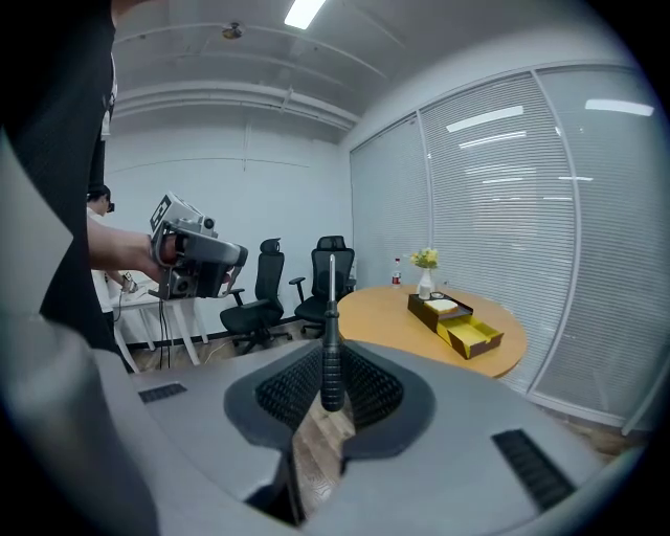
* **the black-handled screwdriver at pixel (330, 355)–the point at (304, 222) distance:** 2.078 meters.
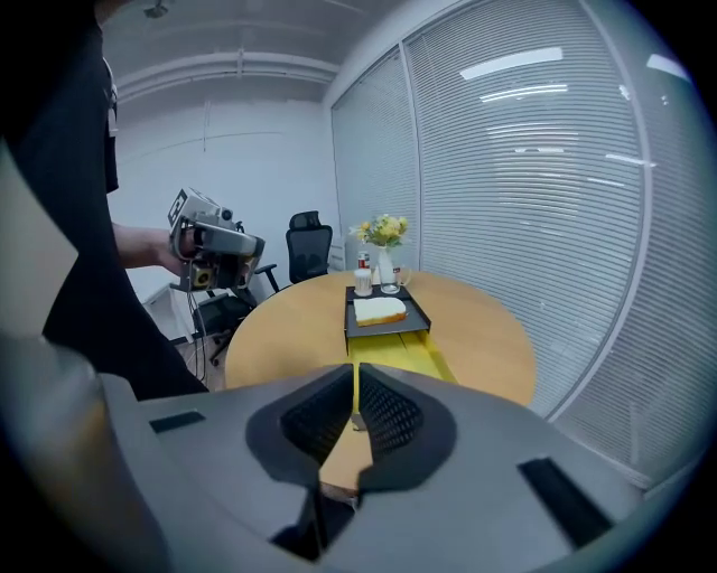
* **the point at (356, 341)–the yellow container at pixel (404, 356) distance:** 0.128 meters.
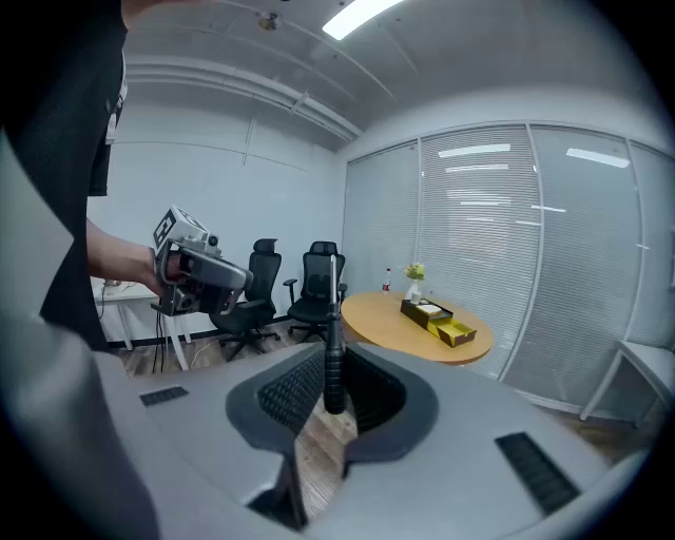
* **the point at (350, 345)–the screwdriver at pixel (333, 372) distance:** 0.024 meters.
